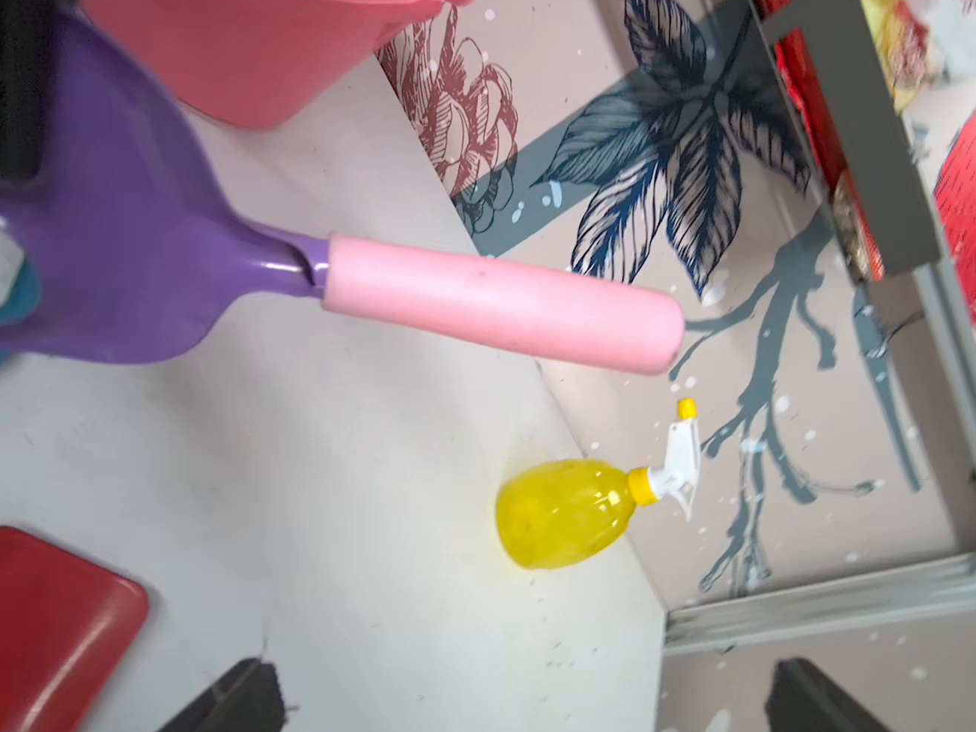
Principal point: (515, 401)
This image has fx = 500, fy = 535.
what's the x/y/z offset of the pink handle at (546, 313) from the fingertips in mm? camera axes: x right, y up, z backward (5, 70, -32)
